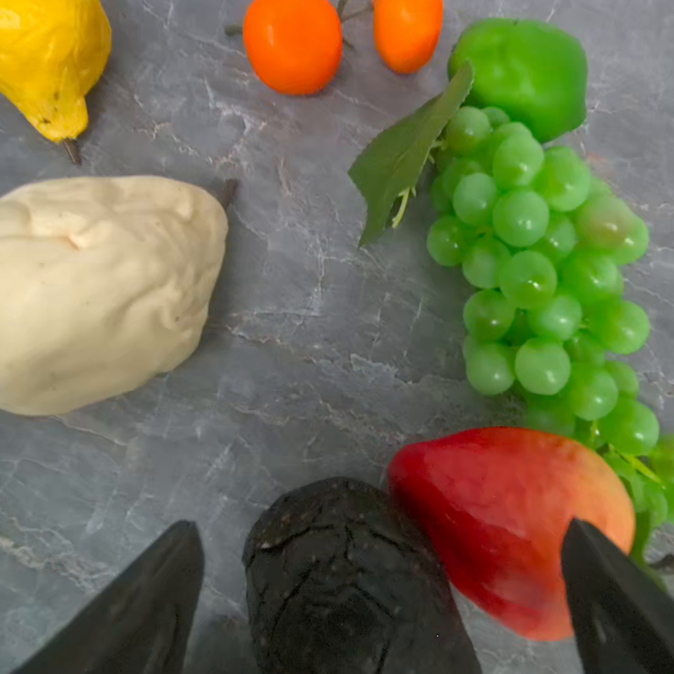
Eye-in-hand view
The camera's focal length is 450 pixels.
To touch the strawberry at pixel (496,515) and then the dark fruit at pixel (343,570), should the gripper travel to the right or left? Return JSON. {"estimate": "left"}
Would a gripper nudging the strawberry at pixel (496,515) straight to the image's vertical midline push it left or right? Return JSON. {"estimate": "left"}
